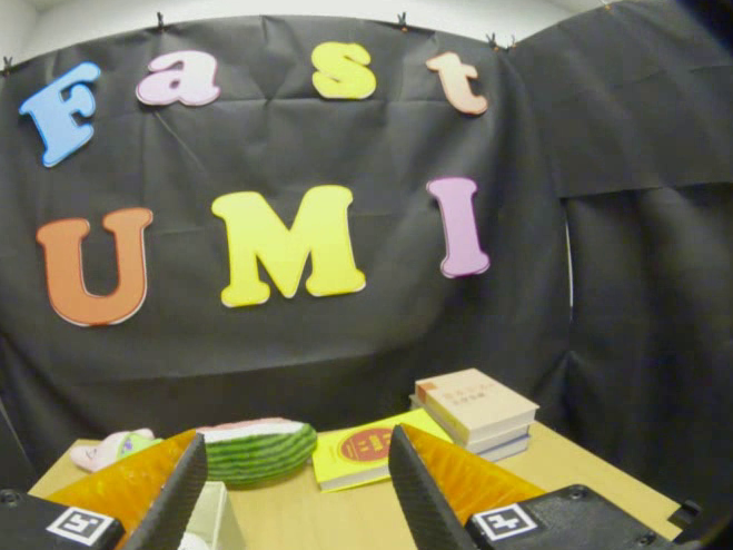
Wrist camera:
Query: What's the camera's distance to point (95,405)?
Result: 66.8 cm
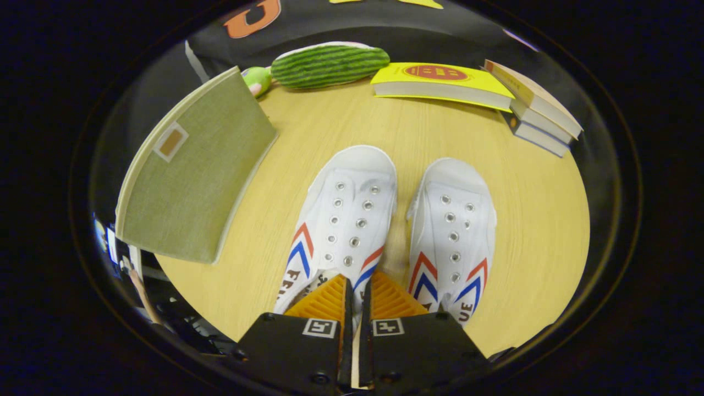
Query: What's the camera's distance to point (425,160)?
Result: 21.3 cm
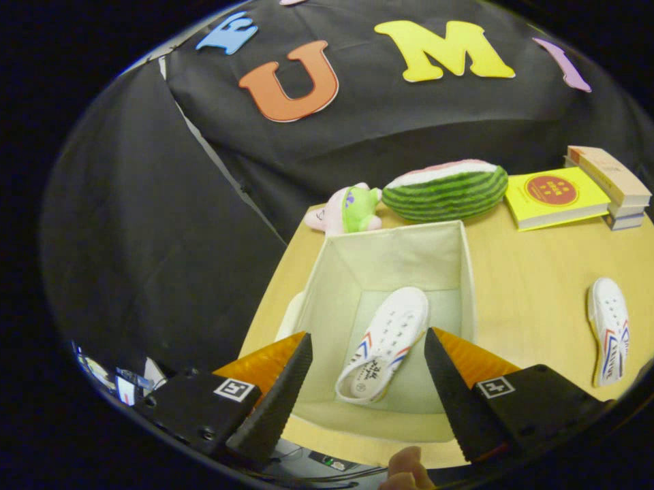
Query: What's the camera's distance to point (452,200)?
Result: 37.6 cm
